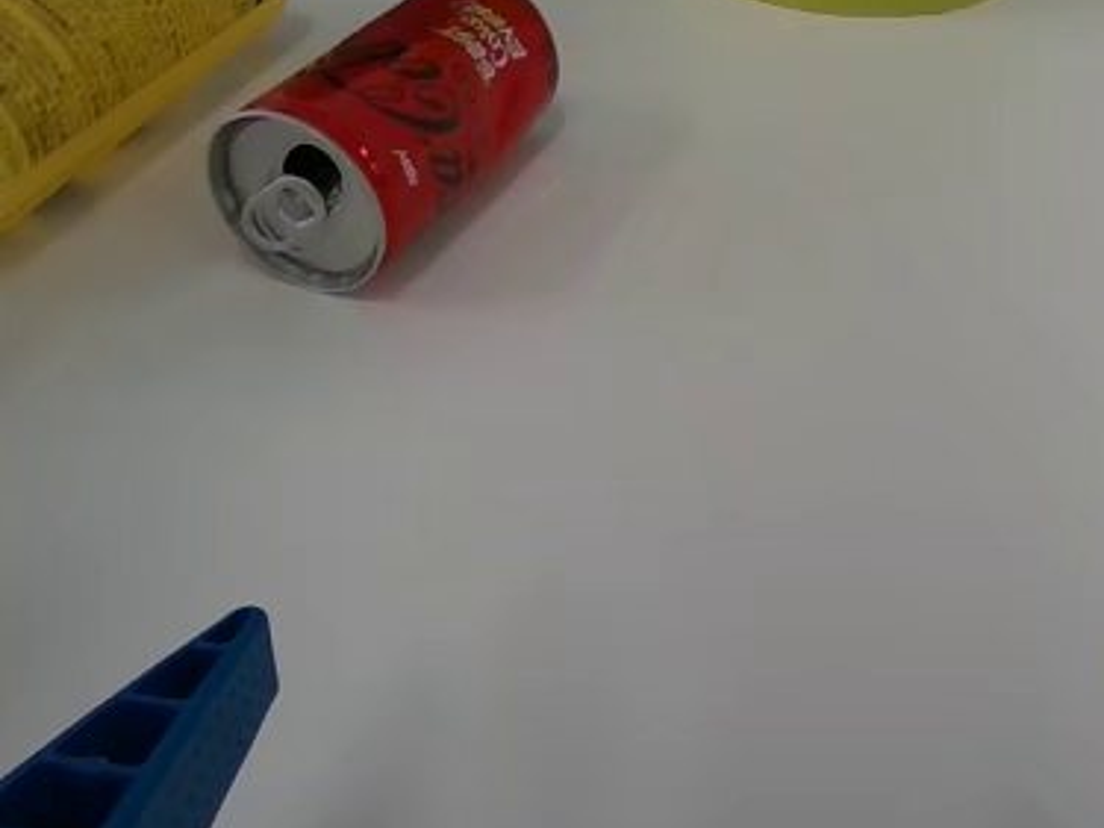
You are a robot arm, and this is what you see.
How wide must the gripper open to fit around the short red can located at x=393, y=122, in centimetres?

about 5.2 centimetres

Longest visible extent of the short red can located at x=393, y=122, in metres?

about 0.110 metres

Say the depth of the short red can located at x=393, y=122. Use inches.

about 11.5 inches

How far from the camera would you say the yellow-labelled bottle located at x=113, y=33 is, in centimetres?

about 32.6 centimetres

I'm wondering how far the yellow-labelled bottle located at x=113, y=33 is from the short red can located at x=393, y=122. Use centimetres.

about 10.0 centimetres

